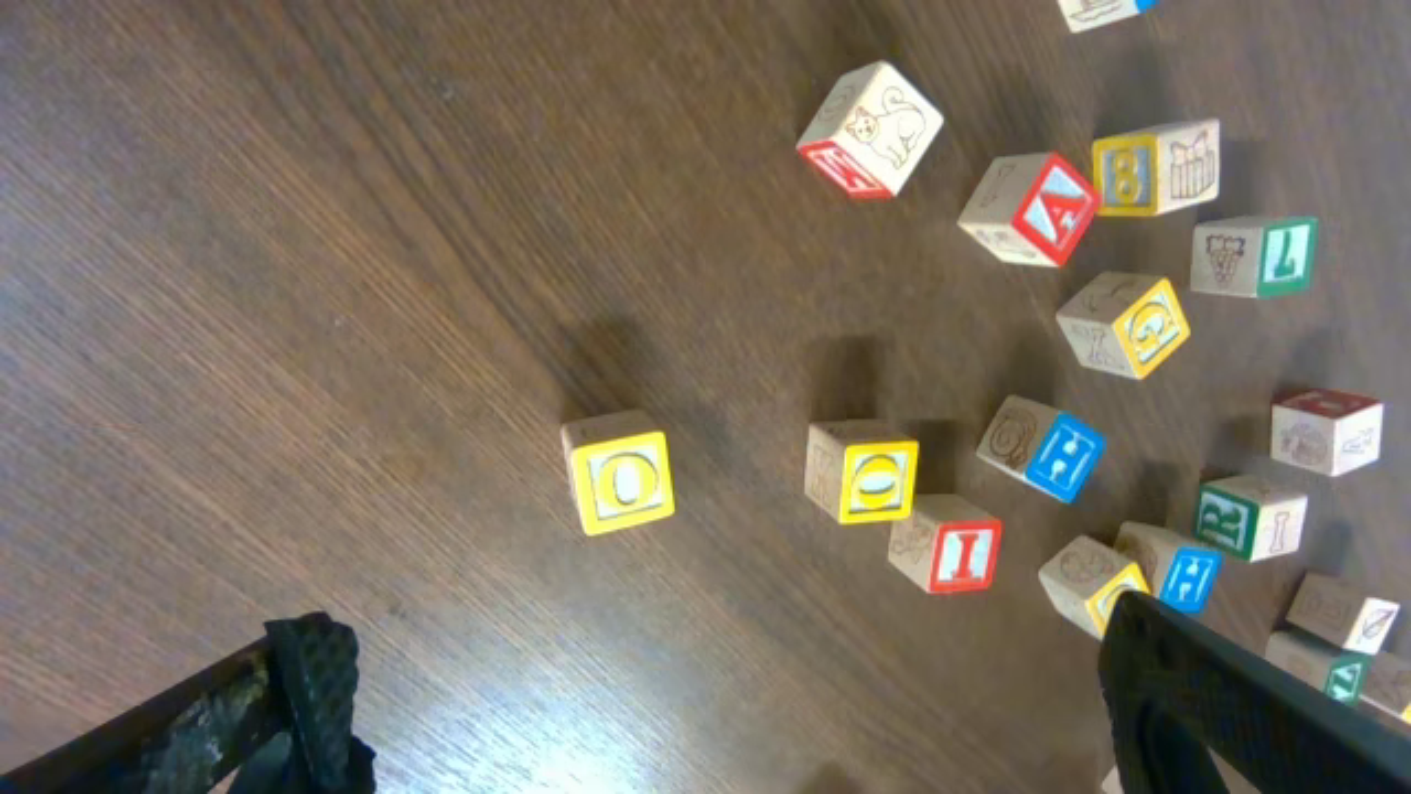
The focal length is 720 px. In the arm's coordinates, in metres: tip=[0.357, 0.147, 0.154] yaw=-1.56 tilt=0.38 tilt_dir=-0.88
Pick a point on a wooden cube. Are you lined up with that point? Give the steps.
Wooden cube: at (874, 129)
Going straight down, the gripper lands at: (562, 396)
Offset right in the image ~ 0.098 m
Offset up in the image ~ 0.089 m
Image right, in the arm's axes = (cos(yaw), sin(yaw)) = (cos(-1.56), sin(-1.56)) = (0.011, -1.000)
Image up, in the arm's axes = (-sin(yaw), cos(yaw)) = (1.000, 0.011)
Move = offset right * image right + offset up * image up = 0.098 * (0.011, -1.000) + 0.089 * (1.000, 0.011) = (0.090, -0.097) m
Goal = tip + move = (0.357, 0.147) + (0.090, -0.097) = (0.447, 0.050) m
Length of the move = sqrt(0.090**2 + (-0.097)**2) = 0.132 m
Lined up (within 0.02 m)? 0.132 >= 0.02, so no
